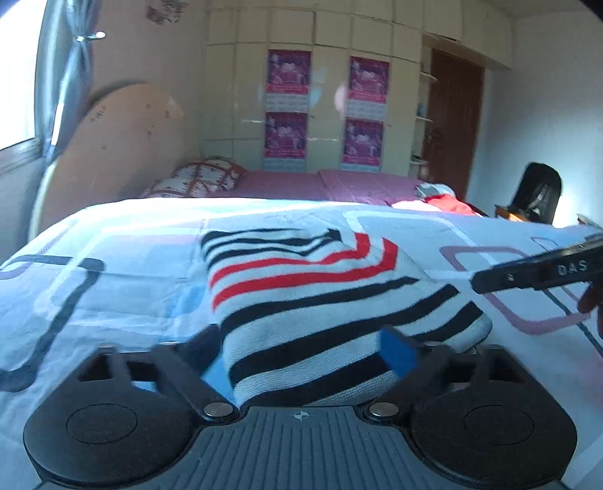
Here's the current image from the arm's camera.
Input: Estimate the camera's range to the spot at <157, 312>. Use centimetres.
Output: around 25.0cm
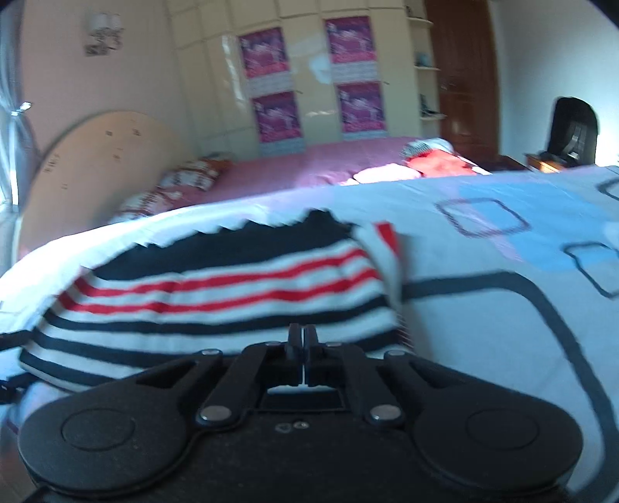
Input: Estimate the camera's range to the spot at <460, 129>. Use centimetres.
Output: around 264.3cm
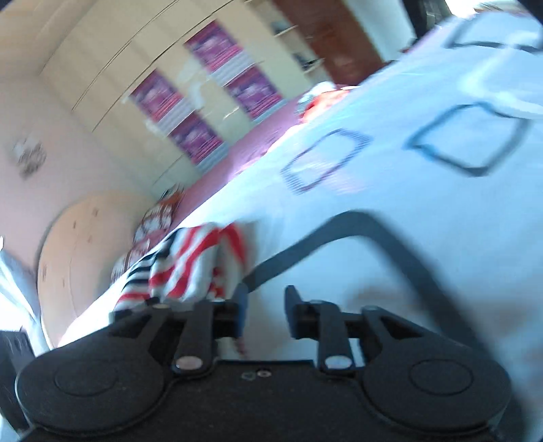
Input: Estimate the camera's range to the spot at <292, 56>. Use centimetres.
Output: around 210.9cm
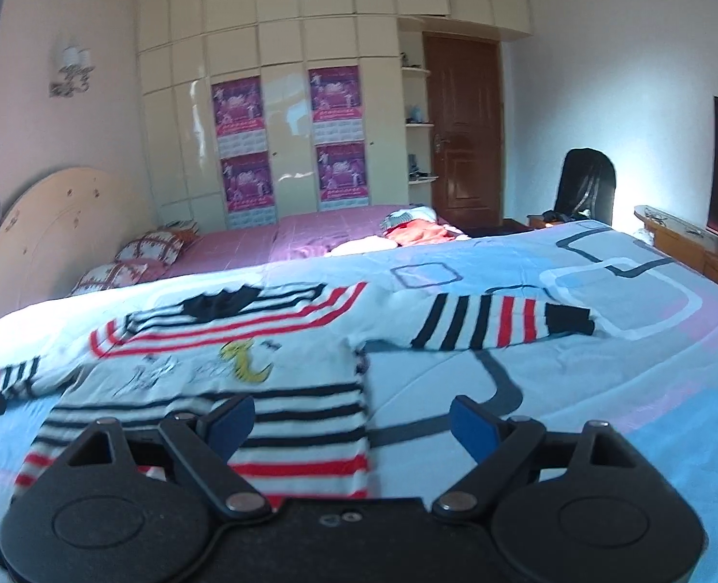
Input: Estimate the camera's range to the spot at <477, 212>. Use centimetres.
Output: around 362.7cm
